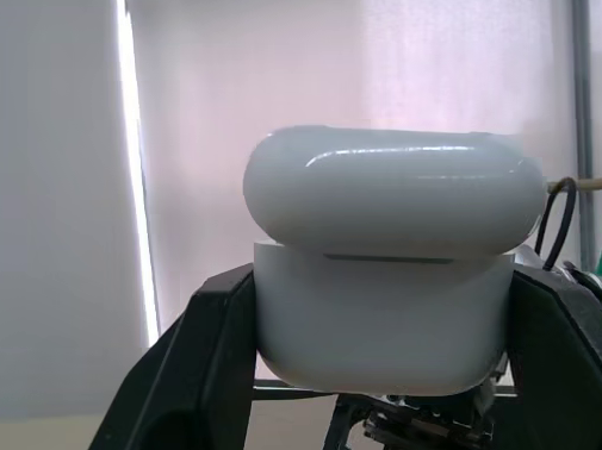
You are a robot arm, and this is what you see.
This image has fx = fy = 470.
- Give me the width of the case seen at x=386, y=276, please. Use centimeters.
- ~4.9 cm.
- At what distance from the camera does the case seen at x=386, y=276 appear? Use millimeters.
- ~85 mm.
